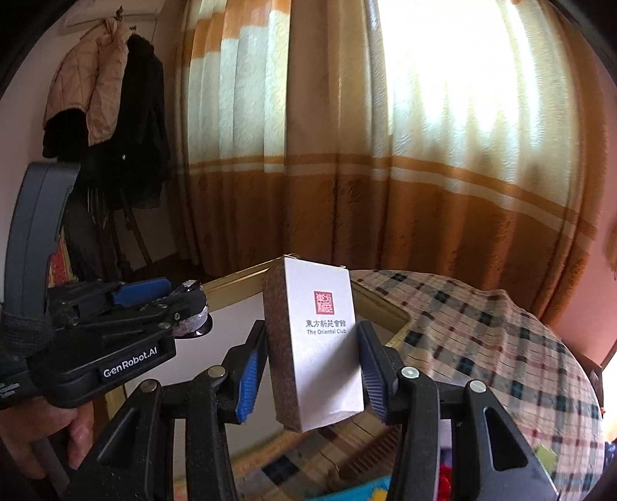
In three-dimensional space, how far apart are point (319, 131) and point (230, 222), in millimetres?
About 667 mm.
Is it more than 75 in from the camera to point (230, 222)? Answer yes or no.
no
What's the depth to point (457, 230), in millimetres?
530 mm, roughly.
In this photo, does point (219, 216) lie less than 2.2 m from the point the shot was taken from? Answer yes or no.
yes
